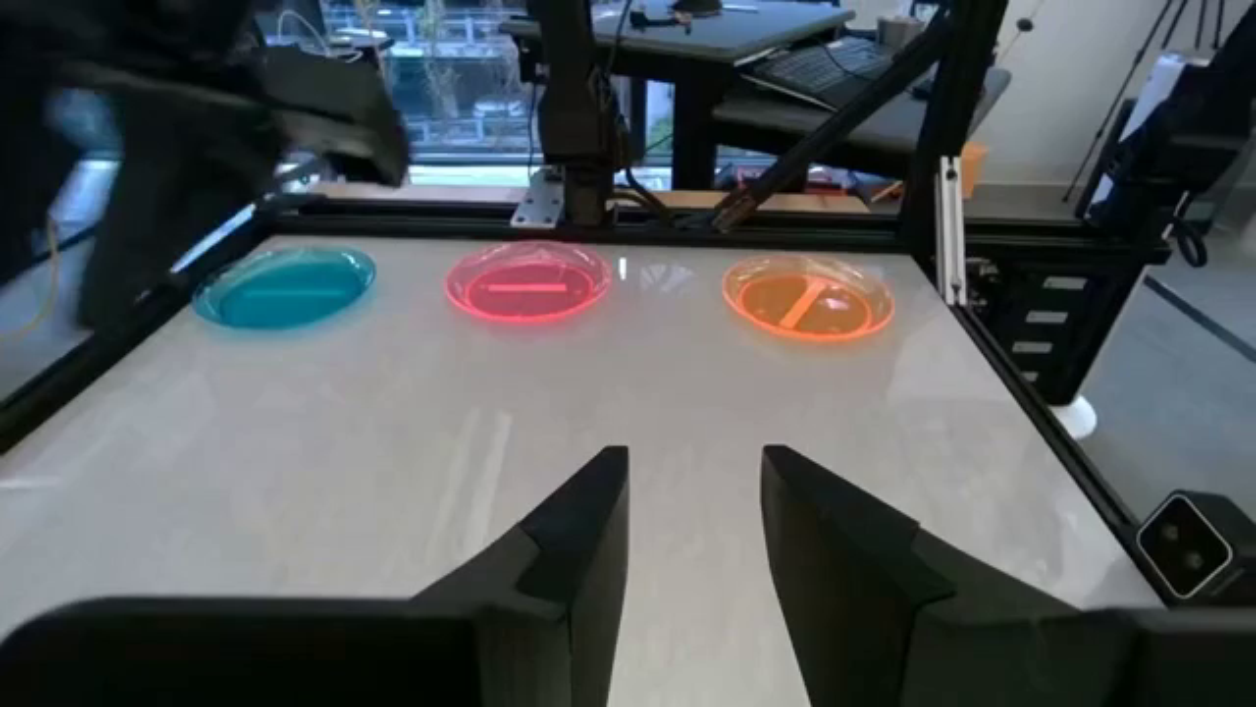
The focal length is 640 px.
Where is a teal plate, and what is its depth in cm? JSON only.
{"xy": [289, 285], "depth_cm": 60.4}
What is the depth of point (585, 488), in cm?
8.6
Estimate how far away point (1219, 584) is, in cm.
32.1
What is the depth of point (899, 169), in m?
0.871
